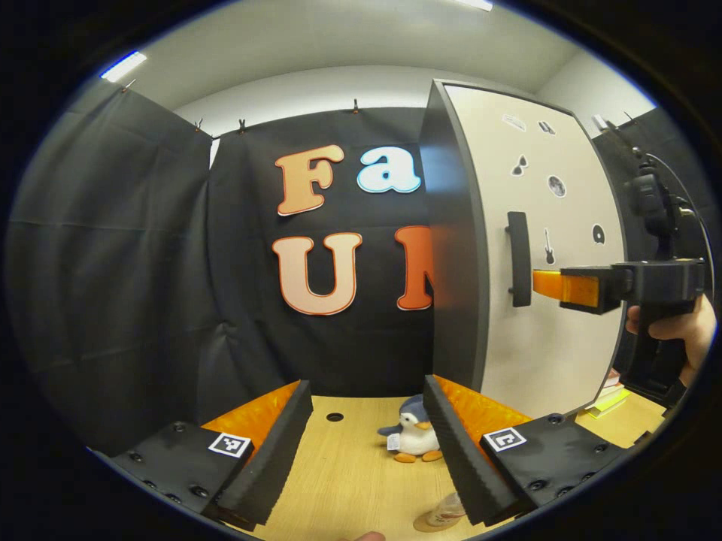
point [329, 397] depth value: 844 mm
farther item, the soft plush penguin at [414, 438] vs point [195, 348]: point [195, 348]
depth reading for point [377, 420]: 669 mm
camera-to-point [500, 391] distance: 320 mm
distant one of point [500, 164], point [359, 333]: point [359, 333]
camera-to-point [228, 381] distance: 764 mm
point [195, 348]–the soft plush penguin at [414, 438] distance: 772 mm
